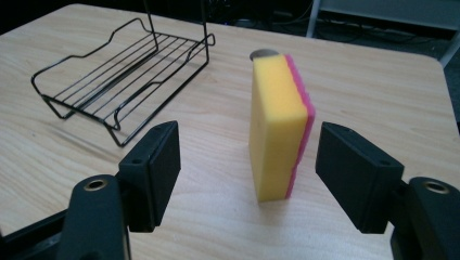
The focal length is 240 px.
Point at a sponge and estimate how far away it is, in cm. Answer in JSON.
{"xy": [281, 105], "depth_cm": 14.5}
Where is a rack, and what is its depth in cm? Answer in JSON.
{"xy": [114, 85], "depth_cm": 35.4}
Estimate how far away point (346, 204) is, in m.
0.08
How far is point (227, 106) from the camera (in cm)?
30.7
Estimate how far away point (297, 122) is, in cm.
14.1
